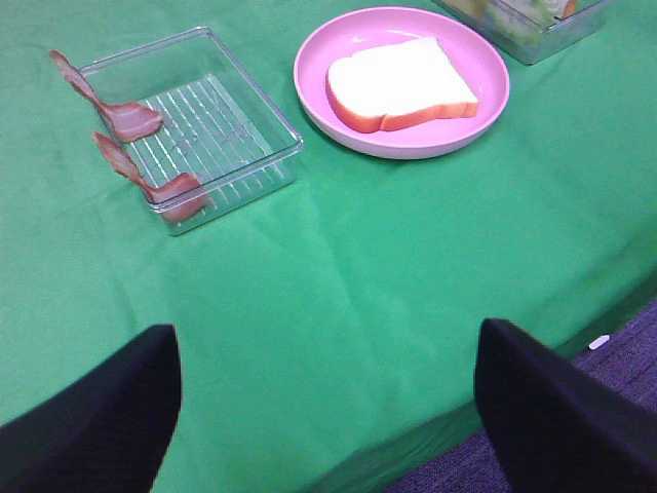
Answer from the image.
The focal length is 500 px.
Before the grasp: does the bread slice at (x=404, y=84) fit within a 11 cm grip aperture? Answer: Nope.
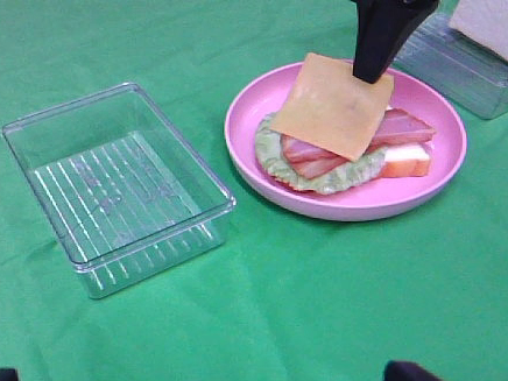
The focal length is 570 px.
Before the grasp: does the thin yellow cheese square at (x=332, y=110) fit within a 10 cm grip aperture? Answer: Yep.
